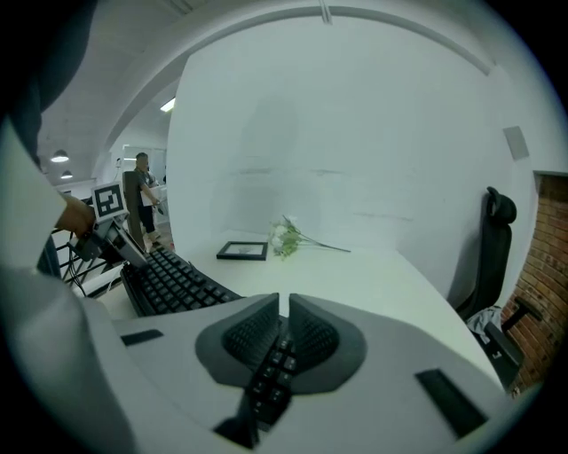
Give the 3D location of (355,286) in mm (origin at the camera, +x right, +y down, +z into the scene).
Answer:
(171, 147, 288)

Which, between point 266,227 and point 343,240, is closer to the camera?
point 343,240

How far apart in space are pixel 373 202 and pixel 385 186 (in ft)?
0.27

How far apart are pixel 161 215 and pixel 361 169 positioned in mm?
5019

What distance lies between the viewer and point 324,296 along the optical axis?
26.2 cm

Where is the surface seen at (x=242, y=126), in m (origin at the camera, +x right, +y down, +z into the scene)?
(-0.194, -0.462, 0.517)

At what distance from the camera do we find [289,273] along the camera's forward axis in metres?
0.34

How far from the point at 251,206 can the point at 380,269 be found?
0.56 metres

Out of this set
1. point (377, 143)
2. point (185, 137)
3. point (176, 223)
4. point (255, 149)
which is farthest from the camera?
point (176, 223)

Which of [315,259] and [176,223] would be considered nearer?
[315,259]

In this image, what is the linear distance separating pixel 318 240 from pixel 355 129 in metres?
0.48

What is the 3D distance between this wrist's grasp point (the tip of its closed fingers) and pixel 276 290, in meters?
0.20

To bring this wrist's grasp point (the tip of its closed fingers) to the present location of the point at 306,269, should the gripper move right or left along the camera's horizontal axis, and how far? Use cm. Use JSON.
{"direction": "right", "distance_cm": 6.8}

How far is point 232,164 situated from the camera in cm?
57.5

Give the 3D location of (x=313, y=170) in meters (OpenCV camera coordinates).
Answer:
(0.114, -0.221, 0.500)

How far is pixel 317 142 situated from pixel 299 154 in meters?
0.09

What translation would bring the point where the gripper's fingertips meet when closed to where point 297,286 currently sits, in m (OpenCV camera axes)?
(0.037, 0.087, 0.188)

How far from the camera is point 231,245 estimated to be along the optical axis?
46.1 cm

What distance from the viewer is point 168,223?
3.44 metres

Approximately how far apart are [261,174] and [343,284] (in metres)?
0.51

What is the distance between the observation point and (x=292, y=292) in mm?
277

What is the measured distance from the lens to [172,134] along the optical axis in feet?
2.01

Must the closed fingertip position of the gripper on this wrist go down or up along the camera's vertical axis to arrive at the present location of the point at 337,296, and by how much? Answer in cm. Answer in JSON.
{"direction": "down", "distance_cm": 10.0}

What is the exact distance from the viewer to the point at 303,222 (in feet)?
1.84

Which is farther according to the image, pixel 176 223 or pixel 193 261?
pixel 176 223

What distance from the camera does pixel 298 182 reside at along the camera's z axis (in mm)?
526

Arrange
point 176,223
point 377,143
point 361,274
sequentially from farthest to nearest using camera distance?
point 176,223, point 377,143, point 361,274
